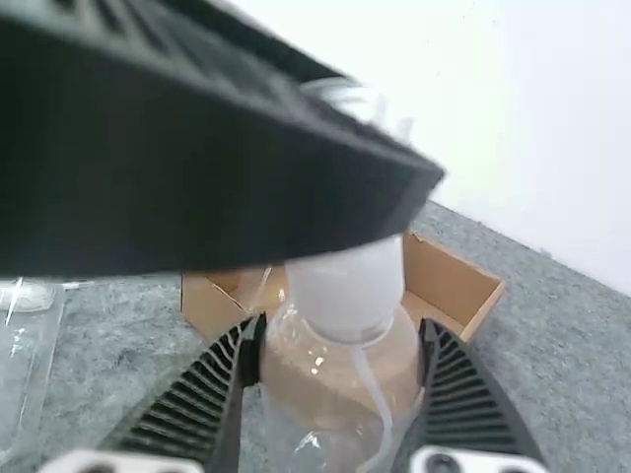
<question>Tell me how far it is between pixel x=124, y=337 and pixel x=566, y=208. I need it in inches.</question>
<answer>My estimate is 15.5 in.</answer>
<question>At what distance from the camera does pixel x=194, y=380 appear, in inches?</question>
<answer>About 3.9 in from the camera.</answer>
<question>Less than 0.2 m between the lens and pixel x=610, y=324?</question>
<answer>no</answer>
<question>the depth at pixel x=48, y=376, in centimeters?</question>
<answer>Approximately 24.1 cm.</answer>
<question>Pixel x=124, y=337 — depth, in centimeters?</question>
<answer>It's about 27.0 cm away.</answer>
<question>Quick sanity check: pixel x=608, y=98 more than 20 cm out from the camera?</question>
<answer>yes</answer>
